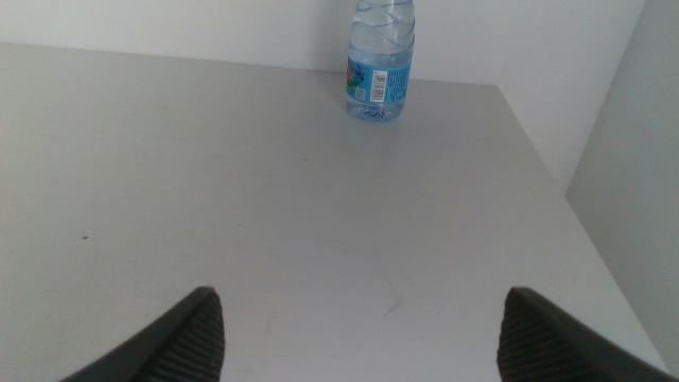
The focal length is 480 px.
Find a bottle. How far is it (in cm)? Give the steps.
Location: (383, 27)
Endpoints: (349, 57), (409, 62)
Apparent span = √((409 - 349)² + (62 - 57)²) = 60 px
True span ≈ 6.2 cm
Depth = focal length · true span / apparent span = 480 · 6.2 / 60 = 49.6 cm
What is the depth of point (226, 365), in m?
0.270
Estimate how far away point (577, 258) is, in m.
0.371
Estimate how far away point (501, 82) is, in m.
0.640
